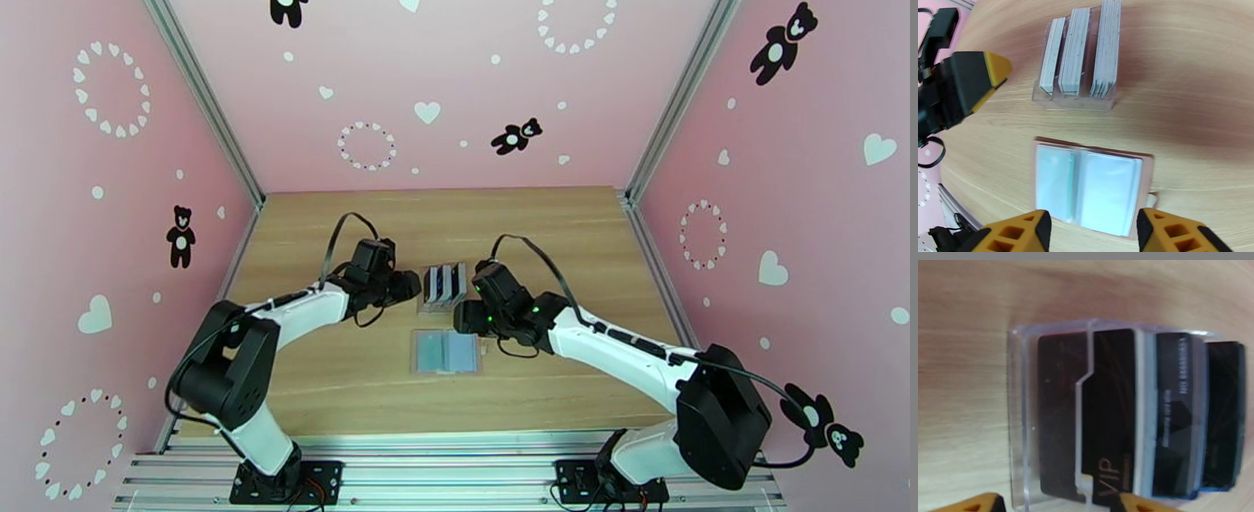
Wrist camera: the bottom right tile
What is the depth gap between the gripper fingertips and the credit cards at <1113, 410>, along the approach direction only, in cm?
4.5 cm
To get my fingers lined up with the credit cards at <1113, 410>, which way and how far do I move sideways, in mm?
25 mm right
